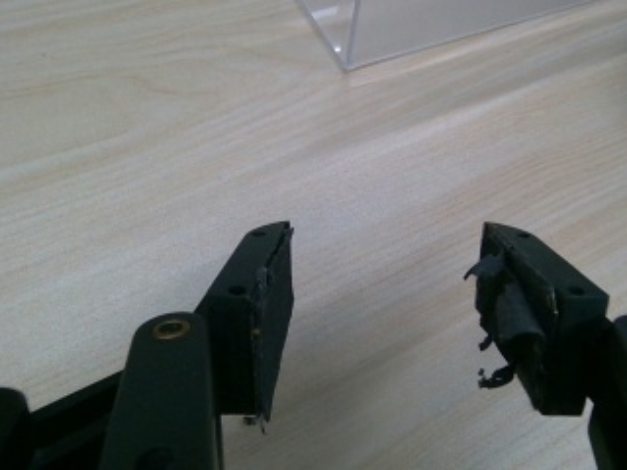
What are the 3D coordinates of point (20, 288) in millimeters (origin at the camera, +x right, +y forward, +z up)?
(-80, 124, -15)

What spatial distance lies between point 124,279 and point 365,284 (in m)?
0.070

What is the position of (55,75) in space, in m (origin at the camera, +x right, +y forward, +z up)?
(-0.090, 0.157, 0.056)

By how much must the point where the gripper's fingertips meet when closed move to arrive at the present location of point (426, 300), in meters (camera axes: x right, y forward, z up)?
(0.015, 0.016, -0.013)

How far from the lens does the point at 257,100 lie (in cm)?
15.8

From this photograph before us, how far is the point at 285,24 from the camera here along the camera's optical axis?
176 millimetres

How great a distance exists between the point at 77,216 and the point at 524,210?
0.145 m

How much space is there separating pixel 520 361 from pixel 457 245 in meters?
0.062

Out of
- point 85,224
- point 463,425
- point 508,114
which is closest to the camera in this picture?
point 463,425

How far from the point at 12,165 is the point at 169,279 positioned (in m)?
0.064

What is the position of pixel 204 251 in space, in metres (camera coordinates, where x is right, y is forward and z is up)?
(-0.032, 0.131, -0.005)

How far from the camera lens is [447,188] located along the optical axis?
14.6cm

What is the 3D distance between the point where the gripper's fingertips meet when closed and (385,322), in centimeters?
2.2

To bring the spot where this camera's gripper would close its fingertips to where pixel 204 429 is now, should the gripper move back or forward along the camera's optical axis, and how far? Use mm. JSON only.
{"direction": "back", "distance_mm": 64}

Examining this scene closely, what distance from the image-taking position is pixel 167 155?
0.145 metres

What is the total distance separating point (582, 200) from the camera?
14.7cm

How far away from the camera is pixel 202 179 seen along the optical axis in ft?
0.466

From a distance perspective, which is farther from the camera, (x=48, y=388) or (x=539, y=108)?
(x=539, y=108)

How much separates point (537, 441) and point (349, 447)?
0.172 feet

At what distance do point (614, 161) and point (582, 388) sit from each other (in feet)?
0.402

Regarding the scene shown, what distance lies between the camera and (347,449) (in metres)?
0.110

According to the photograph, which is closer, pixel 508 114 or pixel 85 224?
pixel 85 224

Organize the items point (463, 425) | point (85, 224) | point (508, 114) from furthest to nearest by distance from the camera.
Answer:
point (508, 114) → point (85, 224) → point (463, 425)

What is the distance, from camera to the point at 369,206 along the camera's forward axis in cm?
14.1

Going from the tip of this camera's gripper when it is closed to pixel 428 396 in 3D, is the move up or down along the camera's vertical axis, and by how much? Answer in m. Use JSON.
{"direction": "down", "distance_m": 0.037}

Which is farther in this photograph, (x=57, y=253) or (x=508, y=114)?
(x=508, y=114)

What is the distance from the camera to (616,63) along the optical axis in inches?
7.05
